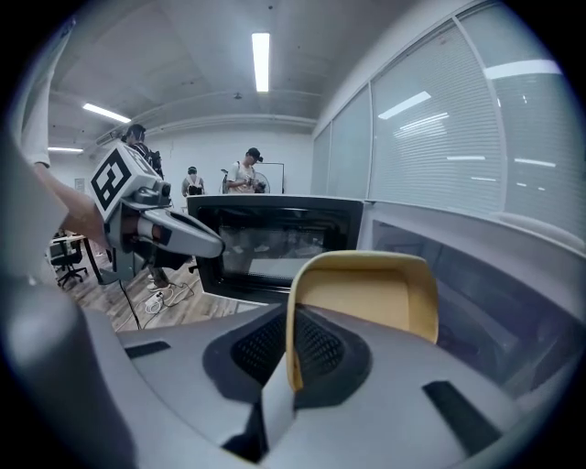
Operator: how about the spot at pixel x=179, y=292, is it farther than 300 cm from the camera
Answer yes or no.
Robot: No.
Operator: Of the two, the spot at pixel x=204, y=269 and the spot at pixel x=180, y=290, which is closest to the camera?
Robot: The spot at pixel x=204, y=269.
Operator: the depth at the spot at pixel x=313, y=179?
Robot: 305.8 cm.
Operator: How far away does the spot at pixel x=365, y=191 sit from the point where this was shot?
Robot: 130.2 cm.
